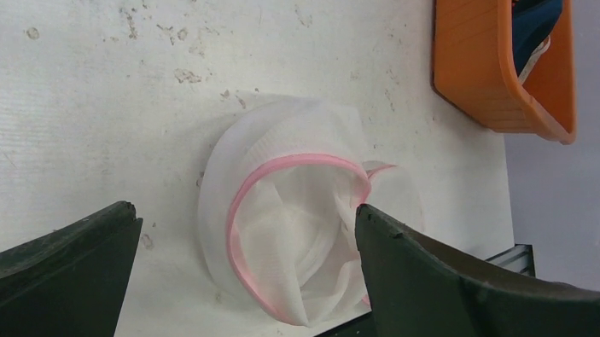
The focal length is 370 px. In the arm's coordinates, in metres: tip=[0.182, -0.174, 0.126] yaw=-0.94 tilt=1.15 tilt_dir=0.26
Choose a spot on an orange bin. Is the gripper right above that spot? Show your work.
Orange bin: pixel (532, 107)
Going straight down, the gripper lands at: (133, 211)
Error right in the picture ≈ 0.429 m
Error up in the picture ≈ 0.130 m
Picture right, in the arm's axes = (cos(yaw), sin(yaw)) = (cos(-0.94), sin(-0.94)) = (0.590, -0.808)
Picture up, in the arm's axes = (-sin(yaw), cos(yaw)) = (0.808, 0.590)
Move = error right × picture right + error up × picture up = 0.429 × (0.590, -0.808) + 0.130 × (0.808, 0.590) = (0.358, -0.270) m
Goal = tip + move = (0.182, -0.174) + (0.358, -0.270) = (0.540, -0.444) m
Length of the move = √(0.358² + (-0.270)²) = 0.448 m
Lined up (within 0.02 m)? 0.448 ≥ 0.02, so no
